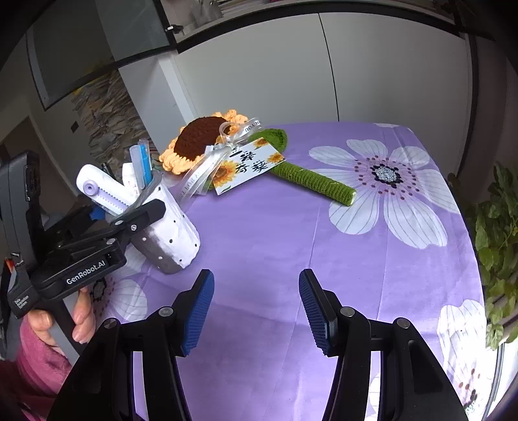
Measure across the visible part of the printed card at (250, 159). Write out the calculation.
True size ≈ 10.5 cm
Endpoints: (212, 179), (274, 148)
Apparent size = √((274 - 212)² + (179 - 148)²) = 69 px
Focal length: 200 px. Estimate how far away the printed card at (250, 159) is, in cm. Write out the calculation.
Depth = focal length × true size / apparent size = 200 × 10.5 / 69 = 30.4 cm
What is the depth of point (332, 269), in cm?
17.5
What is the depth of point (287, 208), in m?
0.246
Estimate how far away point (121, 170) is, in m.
1.174
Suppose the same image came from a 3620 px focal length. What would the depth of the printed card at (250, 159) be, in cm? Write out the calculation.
Depth = focal length × true size / apparent size = 3620 × 10.5 / 69 = 550.9 cm
